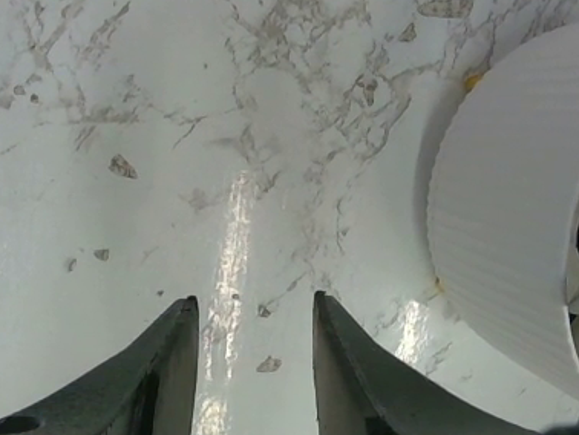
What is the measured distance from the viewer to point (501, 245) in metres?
0.20

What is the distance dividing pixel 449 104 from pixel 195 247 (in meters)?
0.12

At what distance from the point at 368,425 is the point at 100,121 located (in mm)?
170

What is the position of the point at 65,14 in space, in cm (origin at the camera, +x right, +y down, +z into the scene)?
(-7.7, -7.0, 20.4)

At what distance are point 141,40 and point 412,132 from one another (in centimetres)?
11.8

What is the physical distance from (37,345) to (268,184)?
0.11 metres

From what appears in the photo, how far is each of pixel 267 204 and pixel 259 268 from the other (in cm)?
2.7

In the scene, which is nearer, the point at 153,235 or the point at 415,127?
the point at 153,235

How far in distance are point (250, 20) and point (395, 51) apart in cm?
6.3

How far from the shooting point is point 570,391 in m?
0.20

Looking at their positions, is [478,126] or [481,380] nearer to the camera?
[478,126]

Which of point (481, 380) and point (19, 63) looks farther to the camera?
point (481, 380)

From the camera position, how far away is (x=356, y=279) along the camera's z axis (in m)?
0.26

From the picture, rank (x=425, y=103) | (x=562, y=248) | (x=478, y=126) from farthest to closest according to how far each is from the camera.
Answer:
(x=425, y=103) > (x=478, y=126) > (x=562, y=248)

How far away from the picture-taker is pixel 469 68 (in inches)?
10.38

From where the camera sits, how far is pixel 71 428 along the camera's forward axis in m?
0.07

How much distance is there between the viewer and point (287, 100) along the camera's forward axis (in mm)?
238

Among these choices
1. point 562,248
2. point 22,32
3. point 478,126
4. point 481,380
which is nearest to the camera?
point 562,248

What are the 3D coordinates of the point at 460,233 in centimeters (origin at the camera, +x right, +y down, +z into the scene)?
(6.2, 0.6, 22.1)

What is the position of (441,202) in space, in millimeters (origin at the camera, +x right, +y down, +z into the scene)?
(58, -5, 233)

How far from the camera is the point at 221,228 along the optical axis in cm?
23.8

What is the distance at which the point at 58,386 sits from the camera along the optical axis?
22.6 cm

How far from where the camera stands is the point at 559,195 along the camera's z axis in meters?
0.18
